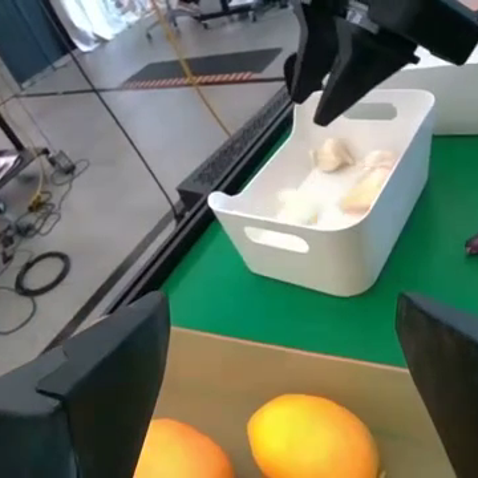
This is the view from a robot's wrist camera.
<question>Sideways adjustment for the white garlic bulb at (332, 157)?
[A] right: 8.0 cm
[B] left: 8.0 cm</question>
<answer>[A]</answer>
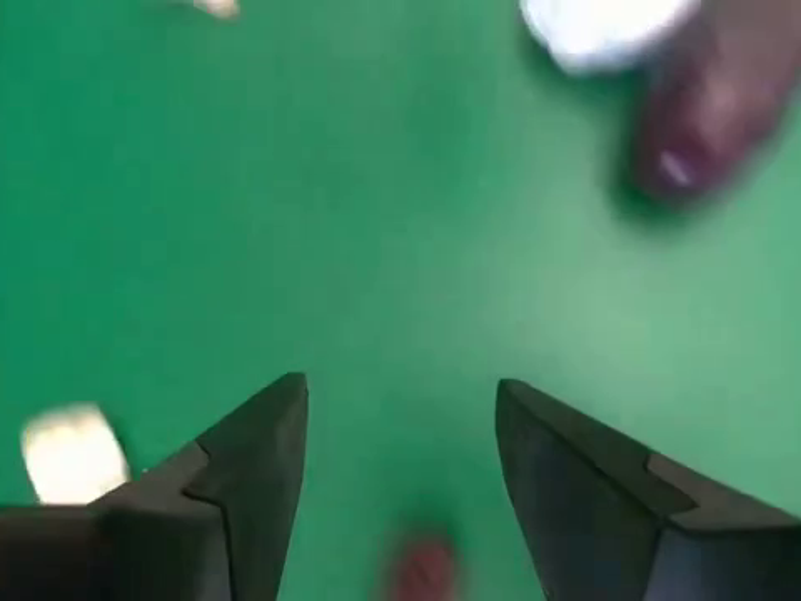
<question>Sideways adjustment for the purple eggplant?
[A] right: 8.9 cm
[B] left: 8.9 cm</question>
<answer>[A]</answer>
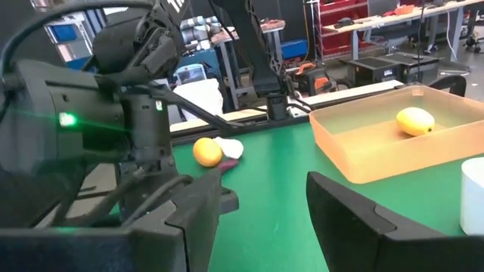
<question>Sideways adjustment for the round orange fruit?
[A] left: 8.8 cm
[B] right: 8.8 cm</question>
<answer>[A]</answer>
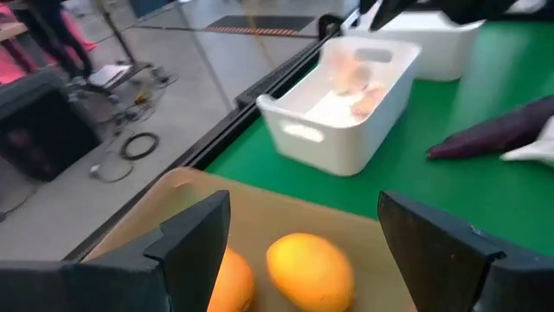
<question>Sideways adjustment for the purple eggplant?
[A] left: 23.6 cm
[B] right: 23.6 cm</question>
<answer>[B]</answer>
